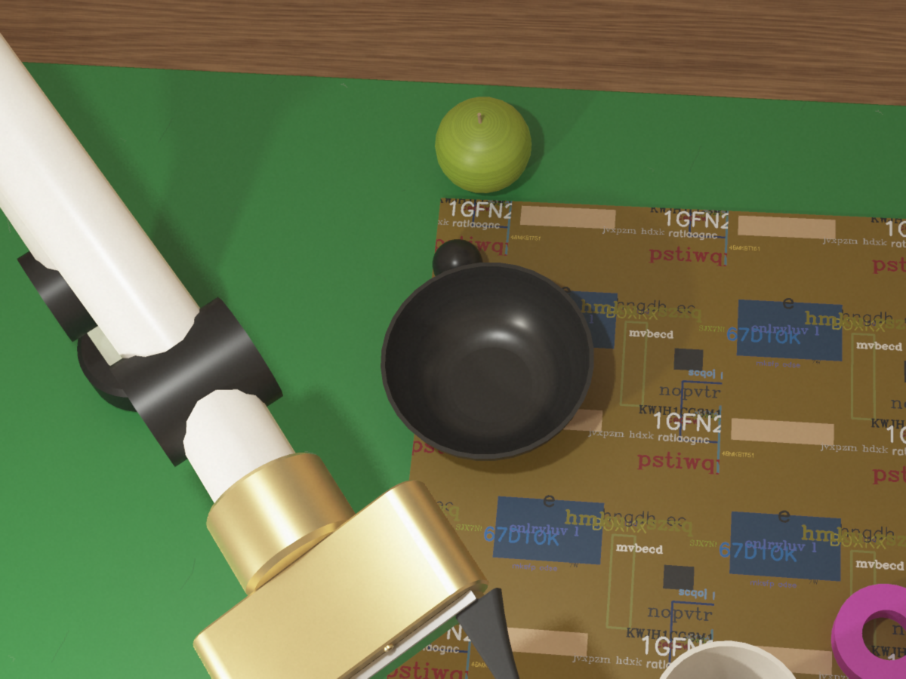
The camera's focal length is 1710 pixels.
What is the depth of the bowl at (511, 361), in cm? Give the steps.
Physical size: about 14.1 cm
Edges: (380, 361), (593, 361)
Apparent size = 593 - 380 = 213 px
Depth = focal length * physical size / apparent size = 1710 * 14.1 / 213 = 113.2 cm
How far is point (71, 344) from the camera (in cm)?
121.6
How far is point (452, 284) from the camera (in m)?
1.164
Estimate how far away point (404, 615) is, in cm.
81.5
